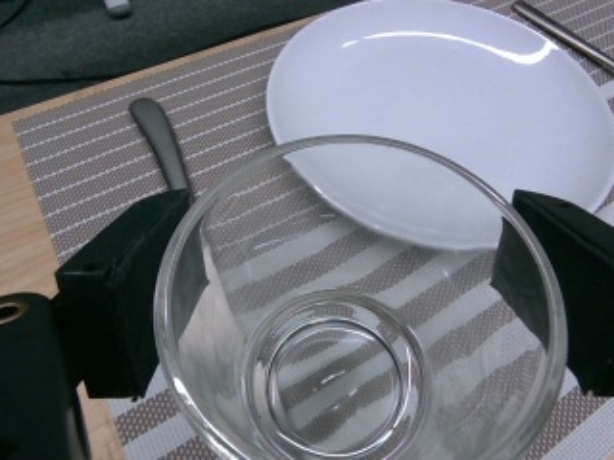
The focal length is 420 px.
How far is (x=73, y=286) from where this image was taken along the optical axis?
0.07m

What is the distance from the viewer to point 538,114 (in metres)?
0.25

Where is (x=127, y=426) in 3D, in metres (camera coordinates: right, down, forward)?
(-0.072, 0.079, 0.170)

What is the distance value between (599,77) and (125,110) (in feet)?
1.03

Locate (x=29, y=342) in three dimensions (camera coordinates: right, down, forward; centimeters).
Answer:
(-4.0, 1.6, 6.2)

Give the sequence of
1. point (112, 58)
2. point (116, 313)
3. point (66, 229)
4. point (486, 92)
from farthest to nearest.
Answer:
point (112, 58) → point (486, 92) → point (66, 229) → point (116, 313)

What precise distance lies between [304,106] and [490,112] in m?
0.12

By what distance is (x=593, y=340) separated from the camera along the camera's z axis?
0.249ft

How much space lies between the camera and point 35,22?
1.32 m

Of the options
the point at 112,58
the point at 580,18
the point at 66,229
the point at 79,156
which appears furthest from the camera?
the point at 112,58

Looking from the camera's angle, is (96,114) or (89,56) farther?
(89,56)

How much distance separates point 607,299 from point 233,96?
0.23m

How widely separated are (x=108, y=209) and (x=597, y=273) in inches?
8.45

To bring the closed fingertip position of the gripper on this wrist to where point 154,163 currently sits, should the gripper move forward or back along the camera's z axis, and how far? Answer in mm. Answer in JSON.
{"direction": "forward", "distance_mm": 127}

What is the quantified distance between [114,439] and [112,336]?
0.12 metres

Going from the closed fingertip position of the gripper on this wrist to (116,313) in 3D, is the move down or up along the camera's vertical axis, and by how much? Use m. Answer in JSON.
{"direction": "down", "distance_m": 0.019}

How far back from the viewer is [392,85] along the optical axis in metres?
0.26

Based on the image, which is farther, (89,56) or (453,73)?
(89,56)

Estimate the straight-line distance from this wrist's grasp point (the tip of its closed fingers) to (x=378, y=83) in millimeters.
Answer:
183

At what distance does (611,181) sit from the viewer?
210mm

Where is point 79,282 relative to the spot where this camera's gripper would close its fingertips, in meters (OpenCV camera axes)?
(-0.046, 0.013, -0.038)

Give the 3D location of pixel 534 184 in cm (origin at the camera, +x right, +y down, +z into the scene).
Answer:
(12.5, -2.5, 22.3)

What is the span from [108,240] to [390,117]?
0.671 ft

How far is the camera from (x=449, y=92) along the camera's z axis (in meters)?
0.26

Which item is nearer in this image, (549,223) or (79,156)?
(549,223)

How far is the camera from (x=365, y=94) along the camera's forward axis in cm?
25.8

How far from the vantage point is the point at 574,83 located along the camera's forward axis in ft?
0.82
